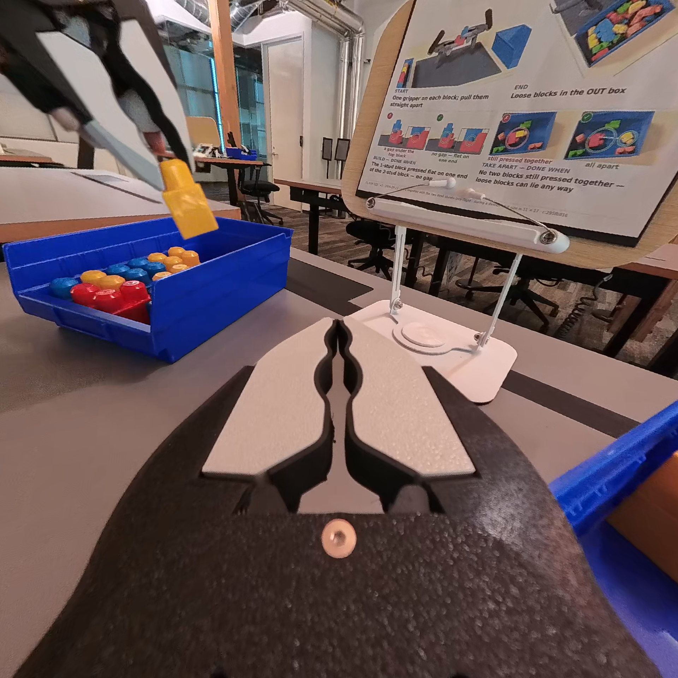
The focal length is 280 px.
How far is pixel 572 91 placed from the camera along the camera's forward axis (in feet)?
0.79

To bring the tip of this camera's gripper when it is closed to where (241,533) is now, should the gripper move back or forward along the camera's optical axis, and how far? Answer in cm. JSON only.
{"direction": "back", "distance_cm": 9.4}

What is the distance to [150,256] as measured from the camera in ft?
1.44

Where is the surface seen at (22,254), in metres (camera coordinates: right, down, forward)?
(-0.360, -0.097, 0.324)

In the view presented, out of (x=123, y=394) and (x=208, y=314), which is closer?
(x=123, y=394)

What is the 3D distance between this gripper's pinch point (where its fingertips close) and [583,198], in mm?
250

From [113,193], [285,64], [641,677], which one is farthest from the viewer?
[285,64]

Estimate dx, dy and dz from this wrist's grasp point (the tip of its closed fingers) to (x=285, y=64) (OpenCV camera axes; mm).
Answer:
(-872, -4432, 4462)

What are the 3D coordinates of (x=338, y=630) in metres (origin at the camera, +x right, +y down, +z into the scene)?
(0.000, 0.041, 0.040)

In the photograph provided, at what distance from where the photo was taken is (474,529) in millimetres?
51

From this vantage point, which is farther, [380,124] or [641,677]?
[380,124]

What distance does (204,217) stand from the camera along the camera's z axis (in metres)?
0.25

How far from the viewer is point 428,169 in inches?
12.48

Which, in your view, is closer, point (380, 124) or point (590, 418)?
point (590, 418)

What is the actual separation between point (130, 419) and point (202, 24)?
645.5cm

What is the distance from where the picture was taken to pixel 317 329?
0.12m

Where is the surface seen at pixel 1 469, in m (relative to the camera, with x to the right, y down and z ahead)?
(-0.245, 0.095, 0.207)

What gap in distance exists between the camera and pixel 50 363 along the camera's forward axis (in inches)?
12.00

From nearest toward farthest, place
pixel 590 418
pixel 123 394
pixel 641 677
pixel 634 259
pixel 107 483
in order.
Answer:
1. pixel 641 677
2. pixel 107 483
3. pixel 634 259
4. pixel 123 394
5. pixel 590 418

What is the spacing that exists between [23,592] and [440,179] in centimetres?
44.6

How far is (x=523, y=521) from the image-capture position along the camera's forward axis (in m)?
0.06

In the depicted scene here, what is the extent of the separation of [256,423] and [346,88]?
234.66 inches

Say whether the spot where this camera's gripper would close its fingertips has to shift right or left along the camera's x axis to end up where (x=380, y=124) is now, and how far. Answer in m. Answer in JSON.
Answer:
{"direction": "right", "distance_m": 0.051}

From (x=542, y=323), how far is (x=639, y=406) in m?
2.13

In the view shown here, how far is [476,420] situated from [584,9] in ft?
1.22

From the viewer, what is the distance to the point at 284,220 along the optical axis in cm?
467.9

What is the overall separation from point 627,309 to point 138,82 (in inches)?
107.68
